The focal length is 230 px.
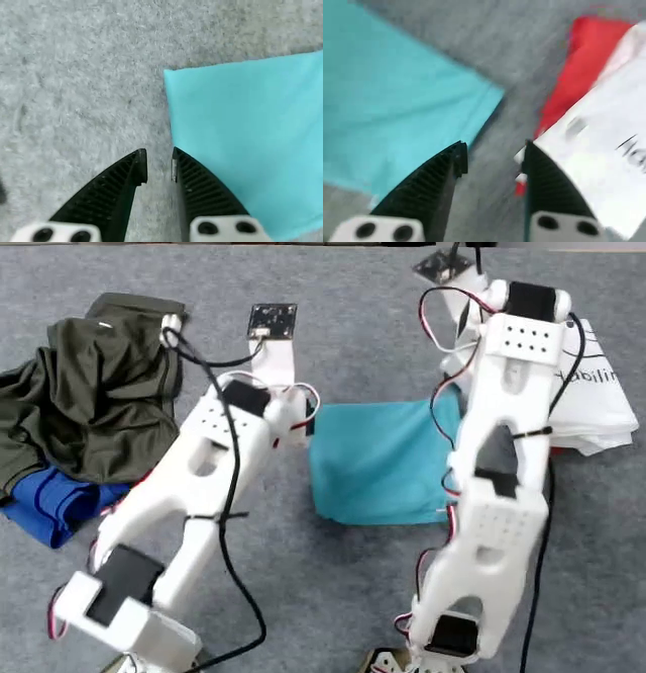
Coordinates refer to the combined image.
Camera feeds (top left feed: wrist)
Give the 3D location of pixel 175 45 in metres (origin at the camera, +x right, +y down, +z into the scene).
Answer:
(0.016, -0.057, 0.182)

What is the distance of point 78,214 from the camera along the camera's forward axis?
8.2cm

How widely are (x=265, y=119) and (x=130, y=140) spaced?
4.39 inches

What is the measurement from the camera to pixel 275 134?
190 millimetres

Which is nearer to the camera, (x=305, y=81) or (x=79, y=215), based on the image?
(x=79, y=215)

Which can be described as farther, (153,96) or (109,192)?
(153,96)

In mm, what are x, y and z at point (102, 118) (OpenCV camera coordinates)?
(-42, 0, 178)

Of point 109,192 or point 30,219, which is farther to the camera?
point 30,219

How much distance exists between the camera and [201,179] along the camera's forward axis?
10.3cm

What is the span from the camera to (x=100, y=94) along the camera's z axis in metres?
0.177

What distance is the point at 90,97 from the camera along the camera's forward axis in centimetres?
17.6

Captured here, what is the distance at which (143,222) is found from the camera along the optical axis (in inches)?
7.26

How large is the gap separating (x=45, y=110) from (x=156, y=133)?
0.086 meters

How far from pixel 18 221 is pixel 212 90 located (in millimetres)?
180

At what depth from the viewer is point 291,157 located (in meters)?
0.188

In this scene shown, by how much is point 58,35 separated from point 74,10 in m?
0.023

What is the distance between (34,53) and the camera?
0.171m
